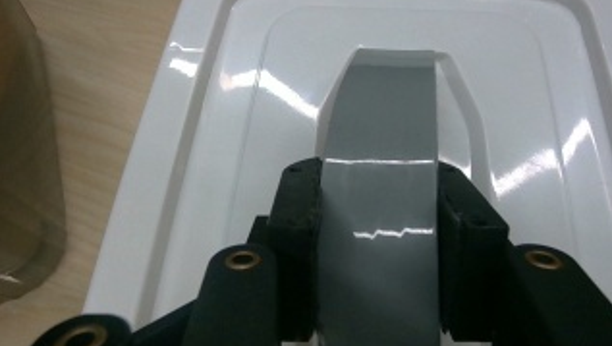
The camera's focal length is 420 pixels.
Of the spot at pixel (55, 132) and the spot at pixel (45, 288), the lower depth value goes to the spot at pixel (45, 288).
Of the spot at pixel (545, 285) and the spot at pixel (99, 101), the lower depth value goes to the spot at pixel (545, 285).
Of the spot at pixel (570, 221) and the spot at pixel (153, 149), the lower depth value goes to the spot at pixel (570, 221).
